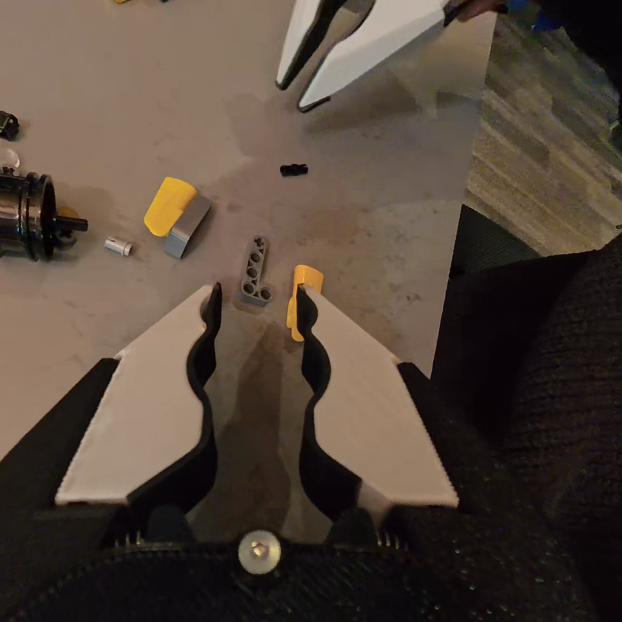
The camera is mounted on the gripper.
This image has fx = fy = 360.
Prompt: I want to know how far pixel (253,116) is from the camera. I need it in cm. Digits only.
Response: 20.0

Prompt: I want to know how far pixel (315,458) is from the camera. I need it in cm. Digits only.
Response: 7.1

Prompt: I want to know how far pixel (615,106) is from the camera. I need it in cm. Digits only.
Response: 281.5

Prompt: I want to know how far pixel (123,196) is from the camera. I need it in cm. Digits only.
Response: 14.9

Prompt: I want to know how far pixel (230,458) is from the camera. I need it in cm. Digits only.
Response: 13.8

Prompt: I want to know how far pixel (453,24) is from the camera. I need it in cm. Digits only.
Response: 34.6

